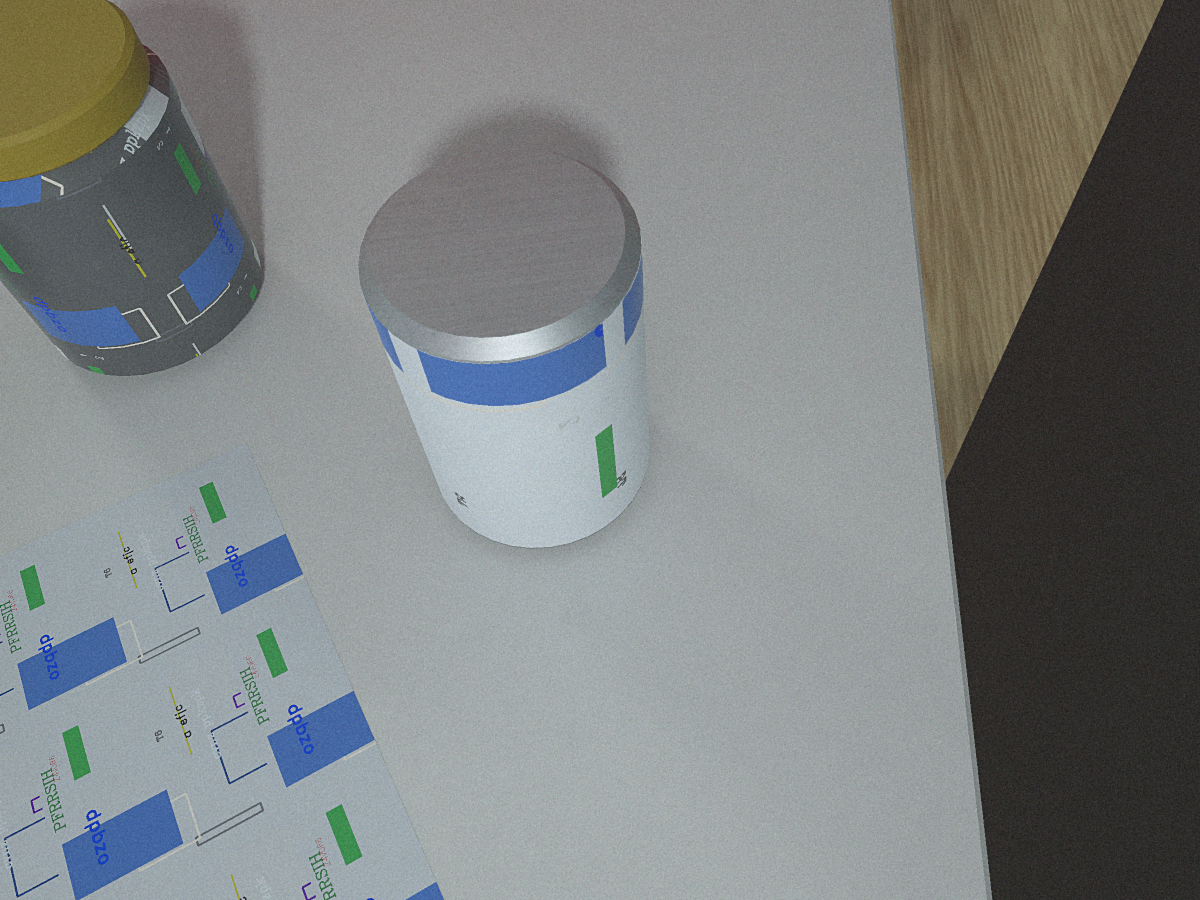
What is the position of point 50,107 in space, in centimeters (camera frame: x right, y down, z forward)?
(-16.0, -10.0, 29.7)

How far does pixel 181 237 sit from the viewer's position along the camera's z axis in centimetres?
34.5

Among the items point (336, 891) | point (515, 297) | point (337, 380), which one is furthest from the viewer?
point (337, 380)

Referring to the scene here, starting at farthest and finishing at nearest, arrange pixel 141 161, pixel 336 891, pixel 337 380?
pixel 337 380 → pixel 141 161 → pixel 336 891

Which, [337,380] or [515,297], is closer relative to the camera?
[515,297]

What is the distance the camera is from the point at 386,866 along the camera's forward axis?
287mm

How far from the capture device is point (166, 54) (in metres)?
0.49

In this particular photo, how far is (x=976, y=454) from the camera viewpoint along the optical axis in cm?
78.5

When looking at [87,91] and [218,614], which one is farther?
[218,614]

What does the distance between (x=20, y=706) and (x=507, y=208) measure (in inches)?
8.61

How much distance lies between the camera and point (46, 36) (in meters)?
0.32

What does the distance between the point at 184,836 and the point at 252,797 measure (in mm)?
21

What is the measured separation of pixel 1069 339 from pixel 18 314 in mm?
541

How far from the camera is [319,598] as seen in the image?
1.089ft

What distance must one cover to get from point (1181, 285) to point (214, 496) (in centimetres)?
42.0

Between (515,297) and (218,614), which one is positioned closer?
(515,297)

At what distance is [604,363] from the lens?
0.27m

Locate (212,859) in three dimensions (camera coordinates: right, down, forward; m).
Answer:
(-0.111, 0.117, 0.291)

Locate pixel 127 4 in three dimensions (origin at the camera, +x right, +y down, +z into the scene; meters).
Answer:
(-0.237, -0.223, 0.511)

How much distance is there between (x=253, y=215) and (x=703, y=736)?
283 millimetres

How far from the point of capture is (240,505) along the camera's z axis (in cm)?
35.2

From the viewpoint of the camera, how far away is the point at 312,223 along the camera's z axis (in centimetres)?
42.2

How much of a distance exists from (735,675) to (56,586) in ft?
0.74
